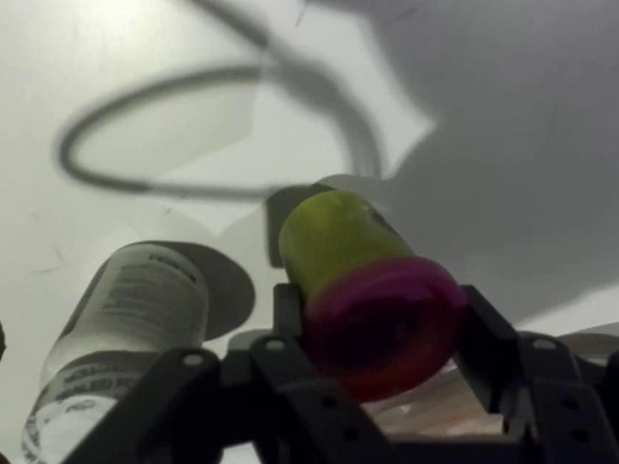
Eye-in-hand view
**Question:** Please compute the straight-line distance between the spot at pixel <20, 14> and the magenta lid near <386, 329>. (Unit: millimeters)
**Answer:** The distance separating the spot at pixel <20, 14> and the magenta lid near <386, 329> is roughly 151 mm.

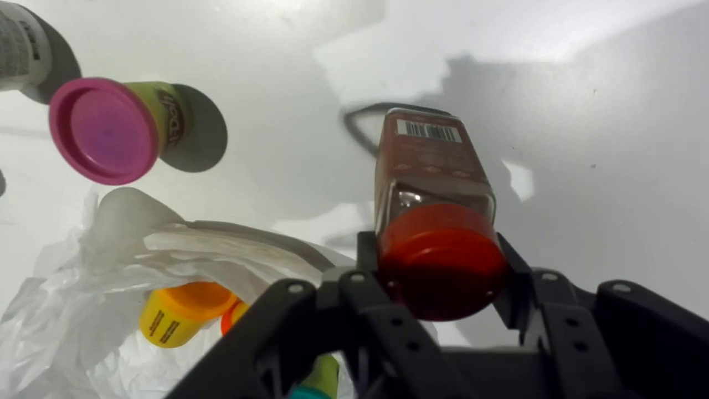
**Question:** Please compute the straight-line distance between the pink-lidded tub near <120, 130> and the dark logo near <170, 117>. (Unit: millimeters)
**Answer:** The distance separating the pink-lidded tub near <120, 130> and the dark logo near <170, 117> is roughly 27 mm.

